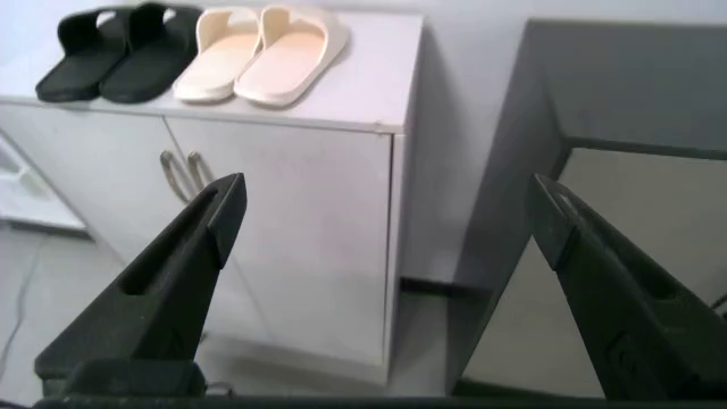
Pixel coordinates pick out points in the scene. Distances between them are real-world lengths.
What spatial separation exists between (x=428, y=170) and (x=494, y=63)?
274 millimetres

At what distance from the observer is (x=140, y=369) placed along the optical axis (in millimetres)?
58

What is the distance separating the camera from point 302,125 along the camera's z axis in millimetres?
450

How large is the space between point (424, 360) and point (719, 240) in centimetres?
75.4

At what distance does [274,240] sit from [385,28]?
15.87 inches

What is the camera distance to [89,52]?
0.508 m

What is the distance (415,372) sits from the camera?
1.015 metres

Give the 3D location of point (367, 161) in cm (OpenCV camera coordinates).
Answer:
(0.9, -5.3, 48.2)

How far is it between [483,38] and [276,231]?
1.562ft

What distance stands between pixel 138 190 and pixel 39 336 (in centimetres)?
77.3

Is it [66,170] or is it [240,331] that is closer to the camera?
[66,170]

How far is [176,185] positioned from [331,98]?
318mm

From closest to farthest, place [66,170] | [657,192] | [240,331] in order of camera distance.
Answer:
[657,192] → [66,170] → [240,331]

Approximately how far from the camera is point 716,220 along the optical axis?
41.7cm

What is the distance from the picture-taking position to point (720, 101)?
41.7cm

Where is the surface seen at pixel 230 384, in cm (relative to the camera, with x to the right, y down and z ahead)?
(-35.1, 49.0, 99.4)

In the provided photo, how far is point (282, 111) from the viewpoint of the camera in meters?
0.445

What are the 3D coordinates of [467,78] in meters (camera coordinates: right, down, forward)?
(0.191, -0.221, 0.659)

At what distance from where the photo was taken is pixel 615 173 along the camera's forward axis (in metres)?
0.395

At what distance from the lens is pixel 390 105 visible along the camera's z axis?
44.1 cm

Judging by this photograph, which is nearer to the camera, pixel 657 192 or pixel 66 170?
pixel 657 192

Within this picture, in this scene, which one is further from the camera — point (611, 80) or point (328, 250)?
point (328, 250)

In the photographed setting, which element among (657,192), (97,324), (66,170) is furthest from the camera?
(66,170)
